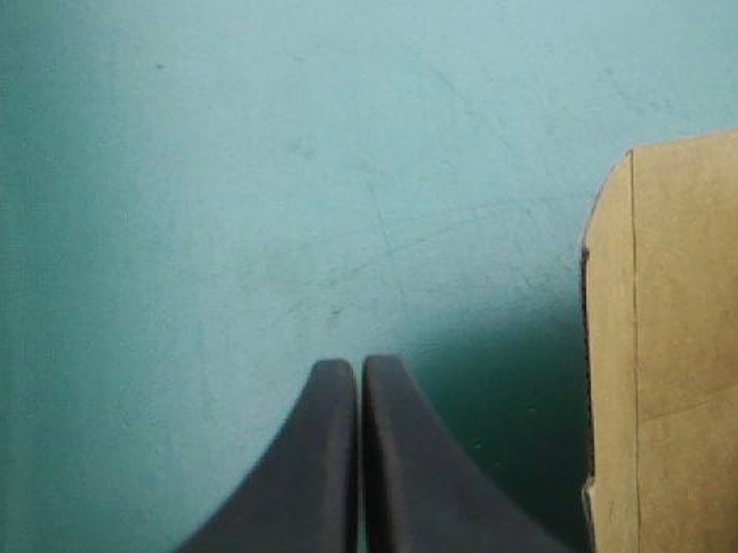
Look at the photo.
Measured from the camera, the spot at (99, 517) is 27 cm away.
The actual distance between the spot at (315, 57) and the spot at (505, 455) is close to 20 cm.
Relative to the camera, the spot at (418, 117) sits at a depth of 37 cm.
The real-world distance between the spot at (319, 69) and the spot at (386, 185) is approximately 7 cm.
From the spot at (418, 117) to the spot at (183, 83) it is 11 cm.
The depth of the spot at (386, 185) is 35 cm.
